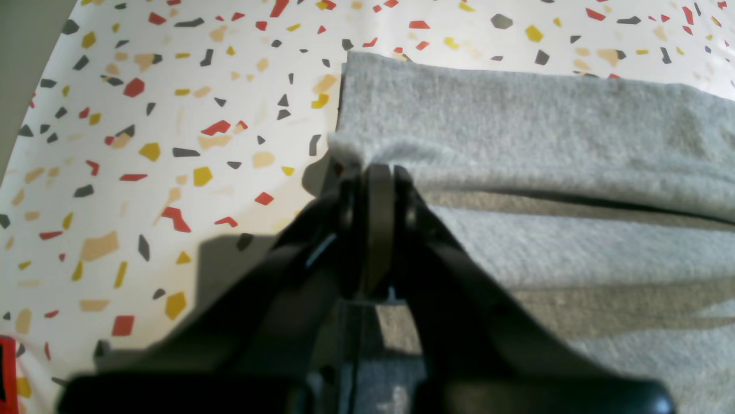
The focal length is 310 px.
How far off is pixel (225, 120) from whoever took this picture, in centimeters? 18.8cm
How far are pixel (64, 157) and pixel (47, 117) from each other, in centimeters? 3.3cm
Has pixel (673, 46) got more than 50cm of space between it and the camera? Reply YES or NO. NO
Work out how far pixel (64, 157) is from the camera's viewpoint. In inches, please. 6.9in
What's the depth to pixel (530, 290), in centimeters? 13.6cm
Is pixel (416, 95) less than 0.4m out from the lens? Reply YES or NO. YES
